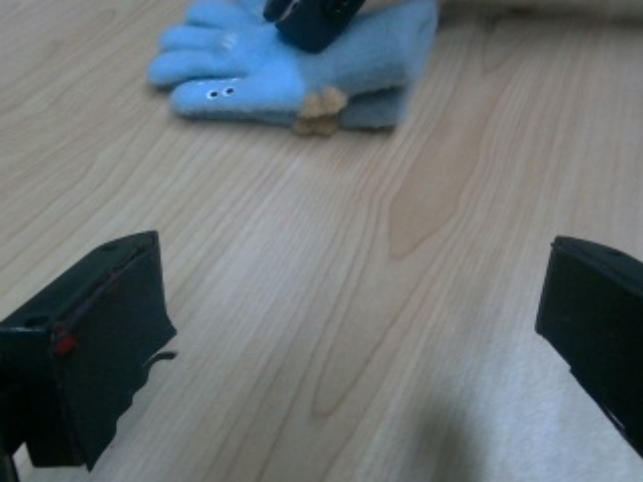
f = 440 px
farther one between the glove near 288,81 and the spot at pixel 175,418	glove near 288,81
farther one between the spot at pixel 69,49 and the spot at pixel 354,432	spot at pixel 69,49
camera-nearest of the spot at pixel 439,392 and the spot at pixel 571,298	spot at pixel 571,298
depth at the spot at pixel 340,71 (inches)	6.8
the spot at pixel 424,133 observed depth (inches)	7.5
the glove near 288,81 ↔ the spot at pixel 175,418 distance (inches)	5.3
